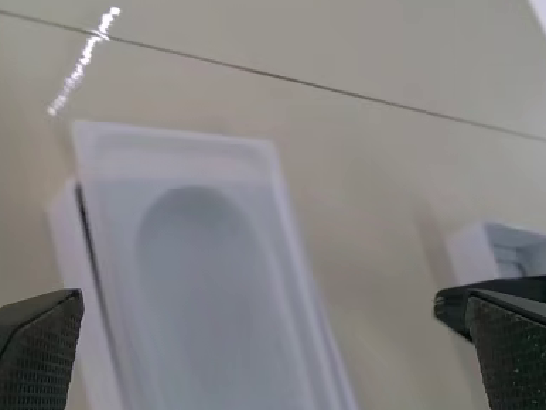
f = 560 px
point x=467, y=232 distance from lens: 347 millimetres
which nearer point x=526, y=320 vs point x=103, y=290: point x=526, y=320
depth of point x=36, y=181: 186 millimetres
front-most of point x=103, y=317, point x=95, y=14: point x=103, y=317
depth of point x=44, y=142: 196 millimetres
